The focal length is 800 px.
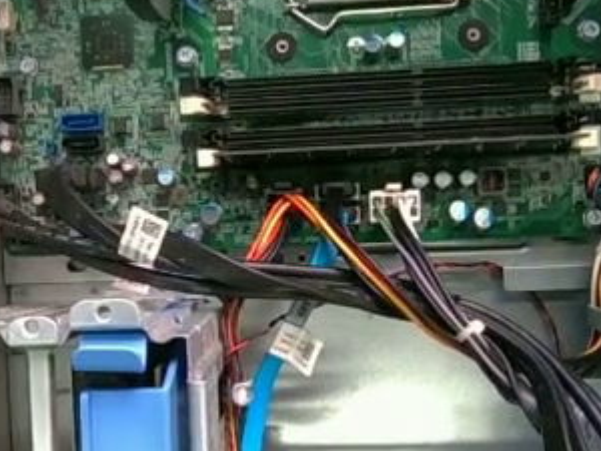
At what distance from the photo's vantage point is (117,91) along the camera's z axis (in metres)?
0.325

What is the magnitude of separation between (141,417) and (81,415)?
14mm

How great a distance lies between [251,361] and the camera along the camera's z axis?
285 mm

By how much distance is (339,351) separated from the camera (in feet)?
1.121

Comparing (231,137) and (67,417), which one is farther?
(231,137)

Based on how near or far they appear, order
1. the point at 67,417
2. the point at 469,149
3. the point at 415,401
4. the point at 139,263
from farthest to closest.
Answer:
the point at 415,401 → the point at 469,149 → the point at 139,263 → the point at 67,417

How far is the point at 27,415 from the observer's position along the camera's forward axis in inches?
13.14

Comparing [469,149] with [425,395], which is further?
[425,395]

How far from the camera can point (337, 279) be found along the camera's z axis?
278mm

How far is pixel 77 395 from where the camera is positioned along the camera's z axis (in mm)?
186

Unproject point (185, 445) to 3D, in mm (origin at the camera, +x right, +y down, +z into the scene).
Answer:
(-29, 56, 197)

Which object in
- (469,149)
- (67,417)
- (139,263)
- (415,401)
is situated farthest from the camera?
(415,401)

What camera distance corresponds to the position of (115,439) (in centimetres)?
18.3

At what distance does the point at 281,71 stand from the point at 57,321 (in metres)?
0.174

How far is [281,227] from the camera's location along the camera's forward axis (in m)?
0.290

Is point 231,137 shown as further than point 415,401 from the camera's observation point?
No

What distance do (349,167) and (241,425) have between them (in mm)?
111

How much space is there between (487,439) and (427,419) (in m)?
0.026

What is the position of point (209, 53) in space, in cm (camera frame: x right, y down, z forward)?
(-3.8, -7.0, 32.6)

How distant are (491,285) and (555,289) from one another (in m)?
0.024

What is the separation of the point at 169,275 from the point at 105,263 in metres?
0.024

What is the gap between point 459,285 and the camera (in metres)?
0.335

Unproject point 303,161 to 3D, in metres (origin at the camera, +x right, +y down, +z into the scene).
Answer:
(0.001, -0.025, 0.316)
